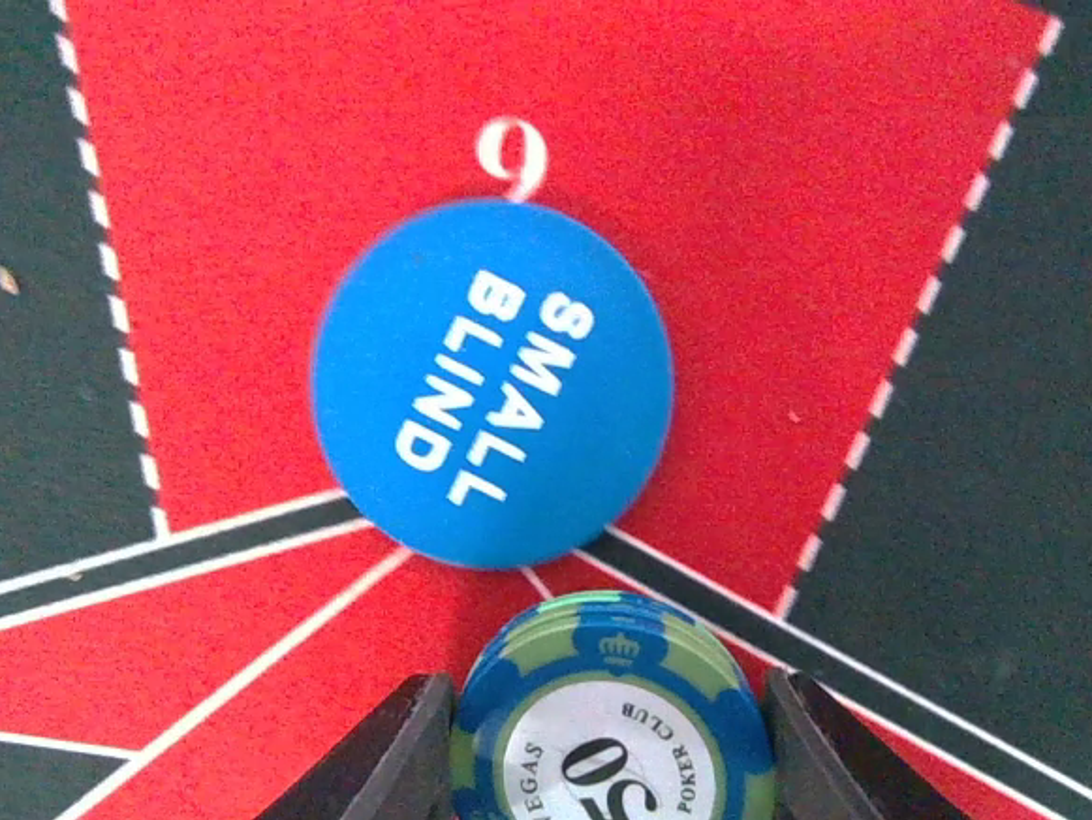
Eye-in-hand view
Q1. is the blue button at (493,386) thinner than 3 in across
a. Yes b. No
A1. a. Yes

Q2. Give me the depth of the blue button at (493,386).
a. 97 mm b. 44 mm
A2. a. 97 mm

